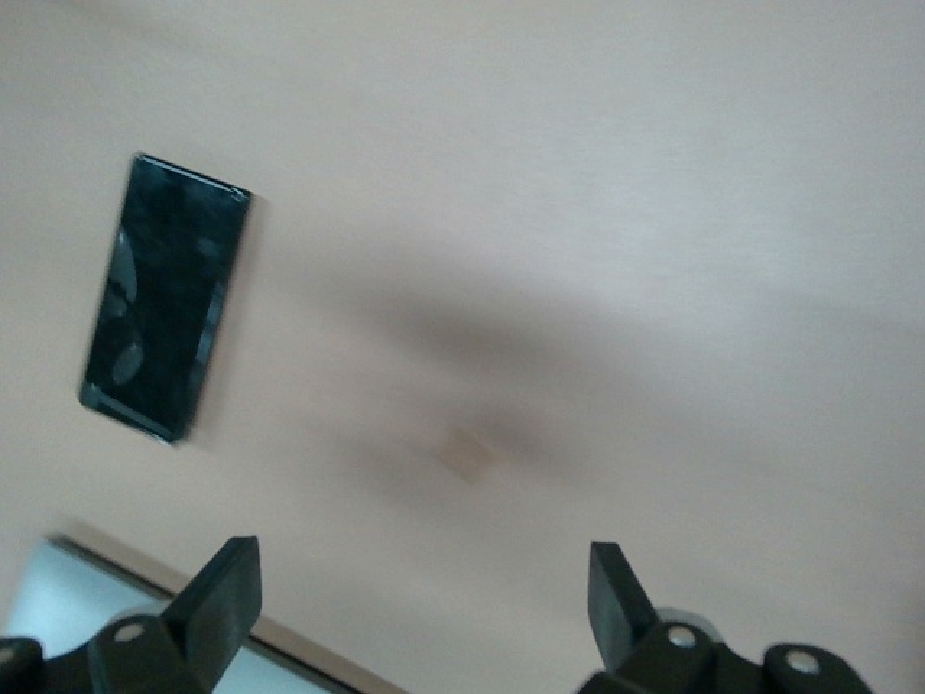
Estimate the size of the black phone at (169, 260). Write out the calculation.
Physical span: about 16.0 cm
Endpoints: (127, 423), (193, 172)
Span in the image = sqrt((193 - 127)^2 + (423 - 172)^2) = 260 px
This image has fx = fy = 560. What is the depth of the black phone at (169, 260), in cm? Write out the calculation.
Depth = focal length * physical span / span in the image = 560 * 16.0 / 260 = 34.5 cm
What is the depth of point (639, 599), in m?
0.119
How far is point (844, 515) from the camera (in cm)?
29.0
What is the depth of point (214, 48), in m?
0.303
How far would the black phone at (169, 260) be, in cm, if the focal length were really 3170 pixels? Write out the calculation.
Depth = focal length * physical span / span in the image = 3170 * 16.0 / 260 = 195.1 cm
